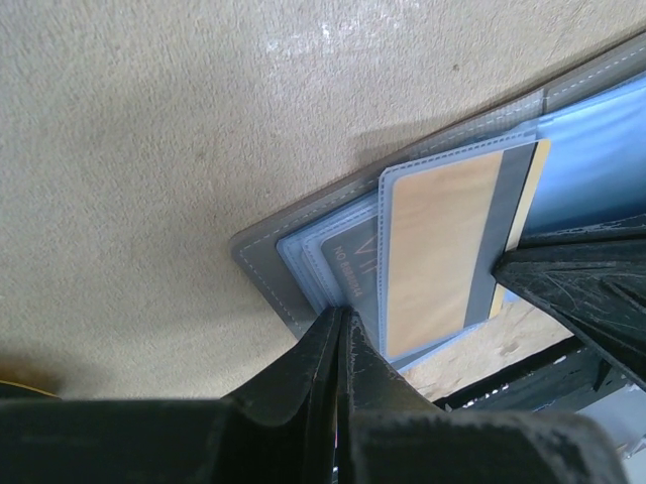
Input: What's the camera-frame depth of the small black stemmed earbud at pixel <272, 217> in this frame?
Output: I can't tell, because I don't see any small black stemmed earbud.
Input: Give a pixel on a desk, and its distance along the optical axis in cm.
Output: <131, 152>, 10.0 centimetres
